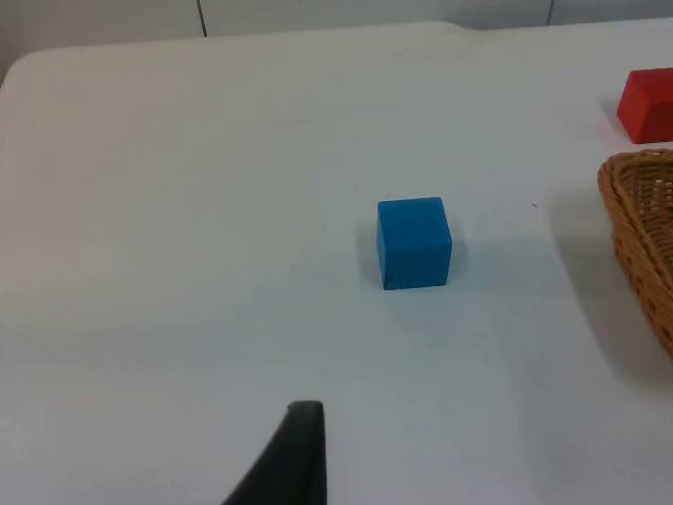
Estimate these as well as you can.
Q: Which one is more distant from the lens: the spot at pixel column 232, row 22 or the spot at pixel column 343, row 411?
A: The spot at pixel column 232, row 22.
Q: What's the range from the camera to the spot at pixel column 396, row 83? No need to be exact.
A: 673mm.
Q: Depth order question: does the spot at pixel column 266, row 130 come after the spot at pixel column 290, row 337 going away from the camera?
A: Yes.
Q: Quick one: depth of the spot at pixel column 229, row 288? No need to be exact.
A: 501mm.
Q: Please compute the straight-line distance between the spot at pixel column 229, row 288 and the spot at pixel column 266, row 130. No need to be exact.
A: 196mm.
